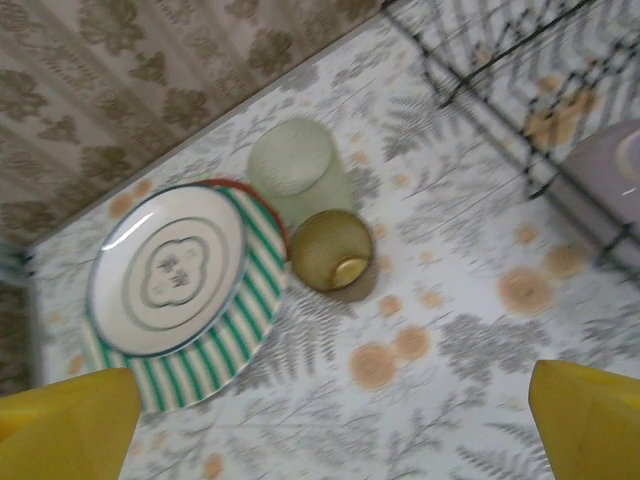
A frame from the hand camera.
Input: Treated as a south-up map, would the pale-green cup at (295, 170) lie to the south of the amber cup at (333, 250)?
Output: yes
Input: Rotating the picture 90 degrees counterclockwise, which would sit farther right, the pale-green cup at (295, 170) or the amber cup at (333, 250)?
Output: the amber cup
